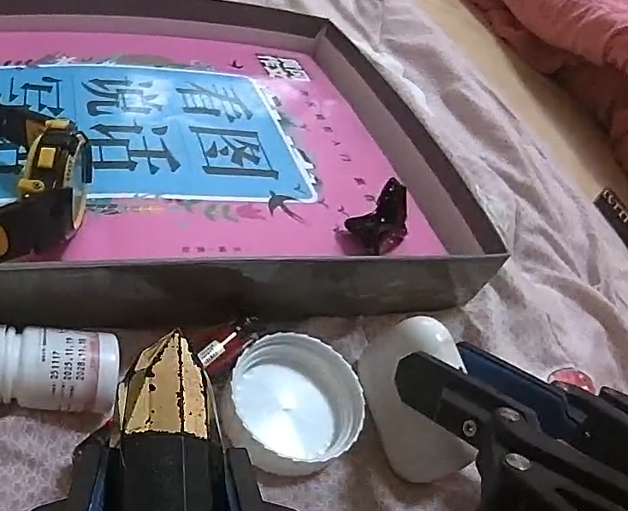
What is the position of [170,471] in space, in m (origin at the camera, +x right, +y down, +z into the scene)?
(-0.027, 0.042, 0.095)

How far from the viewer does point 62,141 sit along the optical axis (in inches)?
6.19

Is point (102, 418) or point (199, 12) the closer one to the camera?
point (102, 418)

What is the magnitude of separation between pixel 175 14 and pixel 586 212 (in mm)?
347

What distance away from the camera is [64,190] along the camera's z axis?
0.16 meters

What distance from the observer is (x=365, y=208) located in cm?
26.6

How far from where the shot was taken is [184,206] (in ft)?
0.72

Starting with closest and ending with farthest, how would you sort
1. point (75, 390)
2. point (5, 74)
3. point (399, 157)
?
point (75, 390), point (5, 74), point (399, 157)

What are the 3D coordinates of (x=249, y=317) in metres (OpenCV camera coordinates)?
(-0.023, 0.022, 0.186)

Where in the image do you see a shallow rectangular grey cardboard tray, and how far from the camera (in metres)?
(94,296), 0.156 metres

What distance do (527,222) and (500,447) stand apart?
255 millimetres

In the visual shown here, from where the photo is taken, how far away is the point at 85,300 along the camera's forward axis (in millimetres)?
156

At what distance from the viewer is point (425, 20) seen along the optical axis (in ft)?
1.65

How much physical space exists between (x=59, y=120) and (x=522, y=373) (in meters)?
0.19

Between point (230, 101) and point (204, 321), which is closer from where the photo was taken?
point (204, 321)

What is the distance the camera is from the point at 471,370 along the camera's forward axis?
19.1 cm

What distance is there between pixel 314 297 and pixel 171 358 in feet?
0.31

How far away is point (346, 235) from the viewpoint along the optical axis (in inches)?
9.65

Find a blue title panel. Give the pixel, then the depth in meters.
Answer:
(263, 125), 0.286 meters
